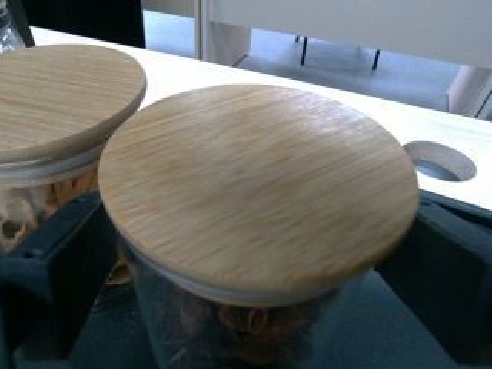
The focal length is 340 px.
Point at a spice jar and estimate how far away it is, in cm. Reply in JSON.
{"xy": [260, 186], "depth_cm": 6.4}
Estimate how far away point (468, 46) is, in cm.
128.1
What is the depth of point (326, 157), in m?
0.071
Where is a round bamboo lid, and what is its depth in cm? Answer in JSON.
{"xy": [33, 103], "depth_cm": 9.5}
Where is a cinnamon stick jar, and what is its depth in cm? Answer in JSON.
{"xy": [16, 119], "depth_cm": 8.9}
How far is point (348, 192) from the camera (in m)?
0.064
